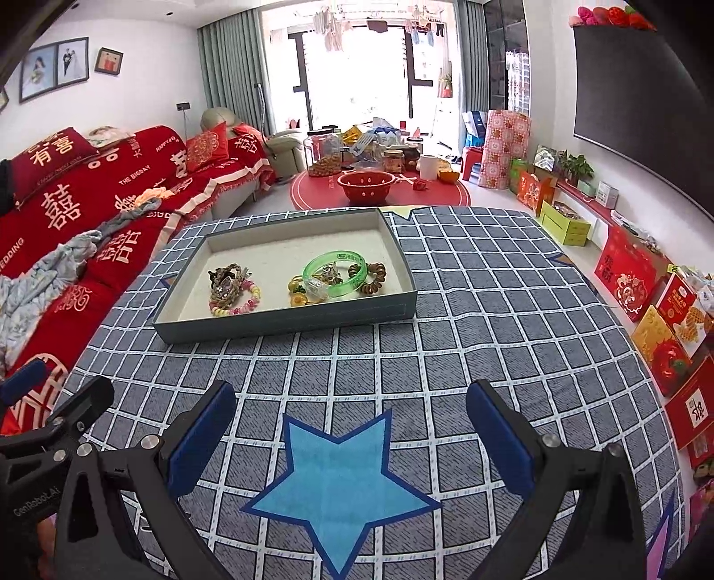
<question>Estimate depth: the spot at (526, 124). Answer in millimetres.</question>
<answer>Approximately 1627 mm.</answer>
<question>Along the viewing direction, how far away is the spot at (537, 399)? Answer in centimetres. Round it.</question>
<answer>Maybe 19 cm.</answer>
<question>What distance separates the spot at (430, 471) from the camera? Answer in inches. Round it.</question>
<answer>Close to 6 in.</answer>
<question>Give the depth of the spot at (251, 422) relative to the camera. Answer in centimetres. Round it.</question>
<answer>Estimated at 20 cm.</answer>
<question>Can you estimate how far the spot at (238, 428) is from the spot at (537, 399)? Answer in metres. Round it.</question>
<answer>Estimated: 0.26 m.</answer>
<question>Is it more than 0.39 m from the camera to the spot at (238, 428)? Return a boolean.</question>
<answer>false</answer>
